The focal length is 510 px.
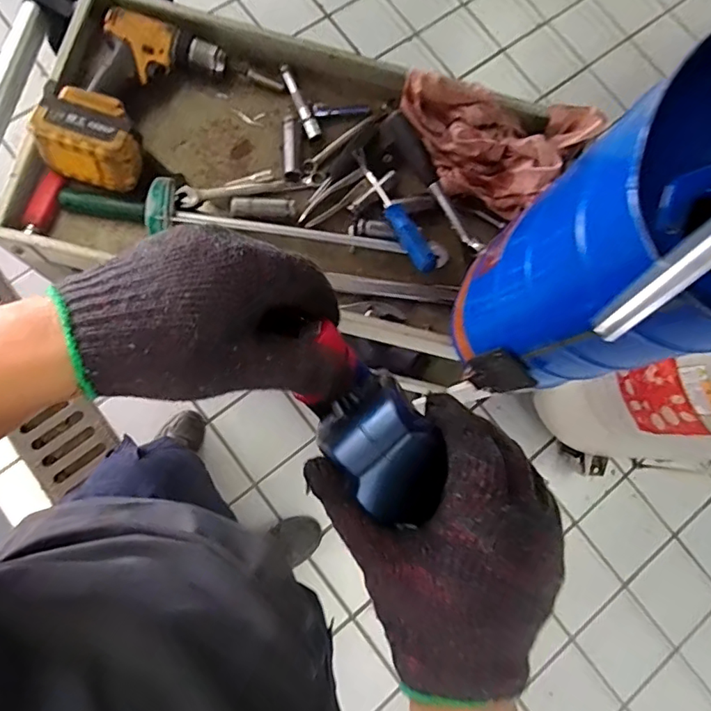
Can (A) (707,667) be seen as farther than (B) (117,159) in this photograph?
Yes

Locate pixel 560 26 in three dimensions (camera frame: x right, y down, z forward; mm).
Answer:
(718, -1154, 1794)

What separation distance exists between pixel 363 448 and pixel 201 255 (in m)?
0.124

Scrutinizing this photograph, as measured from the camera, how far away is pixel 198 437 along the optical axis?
133.4 cm

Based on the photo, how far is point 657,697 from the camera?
1435mm

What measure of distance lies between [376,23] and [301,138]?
1.288 m

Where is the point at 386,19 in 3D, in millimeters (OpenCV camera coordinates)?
(103, -1118, 1689)

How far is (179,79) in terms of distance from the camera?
67.2 cm

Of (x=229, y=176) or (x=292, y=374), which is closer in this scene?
(x=292, y=374)

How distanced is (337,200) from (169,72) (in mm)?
278

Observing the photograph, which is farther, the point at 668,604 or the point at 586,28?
the point at 586,28

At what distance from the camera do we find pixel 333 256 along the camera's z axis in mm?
670

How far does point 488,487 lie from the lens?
241mm

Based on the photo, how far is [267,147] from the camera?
68.8 cm

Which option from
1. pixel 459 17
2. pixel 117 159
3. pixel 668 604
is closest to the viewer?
pixel 117 159

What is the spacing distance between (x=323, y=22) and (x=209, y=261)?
173.1cm

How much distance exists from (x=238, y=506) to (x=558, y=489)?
866 mm

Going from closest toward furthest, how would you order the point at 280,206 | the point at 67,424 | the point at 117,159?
the point at 117,159, the point at 280,206, the point at 67,424

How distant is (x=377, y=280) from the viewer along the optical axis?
67.2cm

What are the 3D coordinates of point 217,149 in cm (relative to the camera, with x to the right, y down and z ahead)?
(-18.8, -28.0, 68.5)

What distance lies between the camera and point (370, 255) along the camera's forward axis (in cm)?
67.6

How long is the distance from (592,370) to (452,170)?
0.367 meters

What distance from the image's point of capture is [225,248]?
25.3 centimetres
